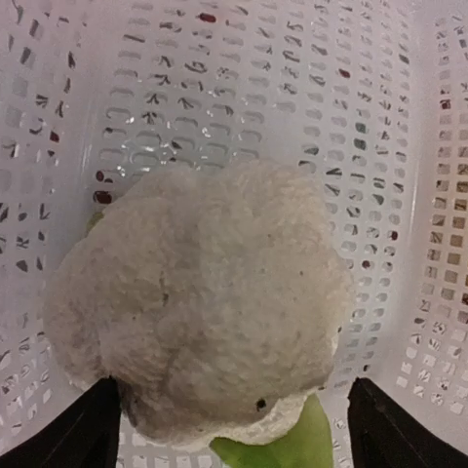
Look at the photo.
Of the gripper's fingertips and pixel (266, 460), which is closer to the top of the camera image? the gripper's fingertips
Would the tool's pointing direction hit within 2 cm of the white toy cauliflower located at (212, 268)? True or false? false
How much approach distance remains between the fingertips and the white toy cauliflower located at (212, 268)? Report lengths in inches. 1.0
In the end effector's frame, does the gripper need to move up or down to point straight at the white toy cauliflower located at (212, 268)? up
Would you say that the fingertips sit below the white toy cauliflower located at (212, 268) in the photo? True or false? true
